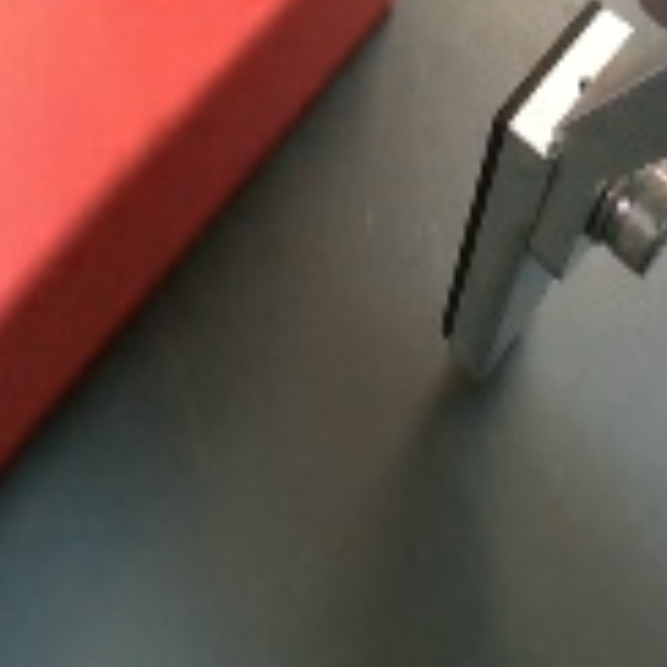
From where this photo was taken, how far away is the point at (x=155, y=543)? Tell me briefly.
Along the camera's viewing axis, the point at (x=155, y=543) is 12.5 centimetres out.
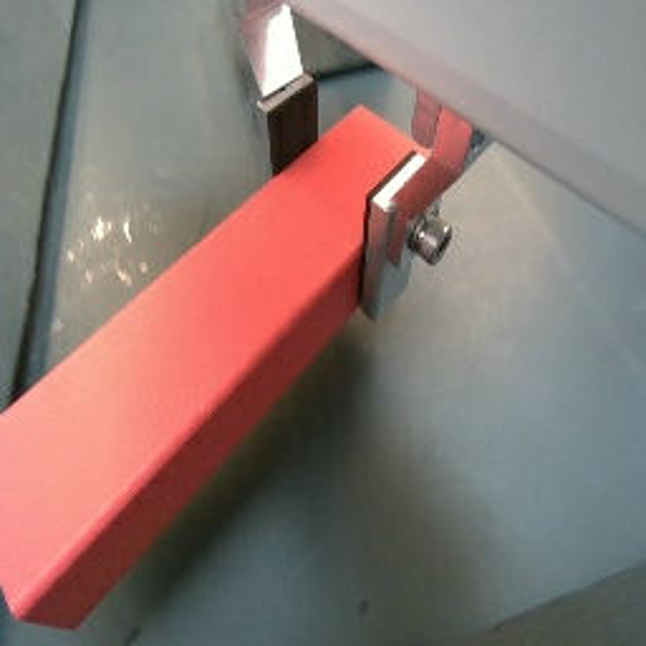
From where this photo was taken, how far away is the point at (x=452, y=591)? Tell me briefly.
Along the camera's viewing axis, the point at (x=452, y=591) is 12.8 centimetres out.
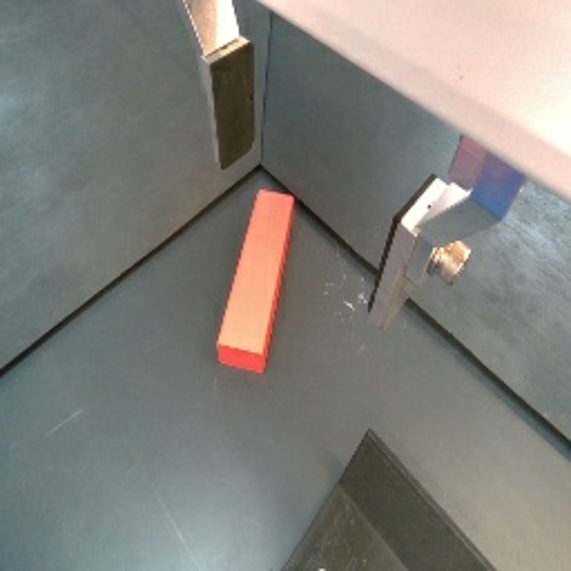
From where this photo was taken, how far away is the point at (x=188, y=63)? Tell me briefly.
Along the camera's viewing axis, the point at (x=188, y=63) is 37.3 centimetres out.
